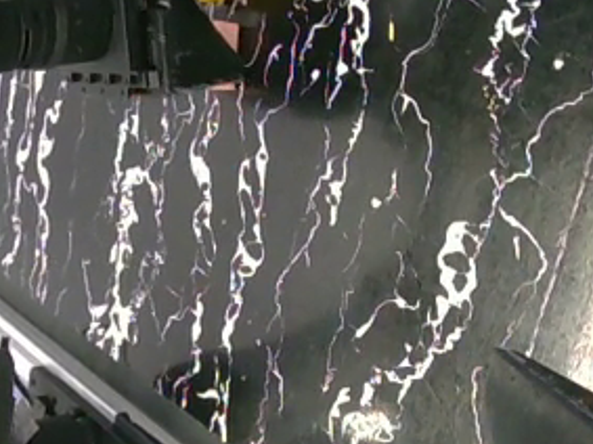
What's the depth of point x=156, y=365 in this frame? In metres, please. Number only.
0.620
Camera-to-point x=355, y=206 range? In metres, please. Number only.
0.481
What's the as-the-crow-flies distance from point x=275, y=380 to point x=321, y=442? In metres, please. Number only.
0.052
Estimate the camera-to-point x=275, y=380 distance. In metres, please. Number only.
0.529
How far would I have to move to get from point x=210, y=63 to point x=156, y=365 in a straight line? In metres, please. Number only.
0.244
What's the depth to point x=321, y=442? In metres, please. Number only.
0.503
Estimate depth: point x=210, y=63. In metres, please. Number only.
0.501
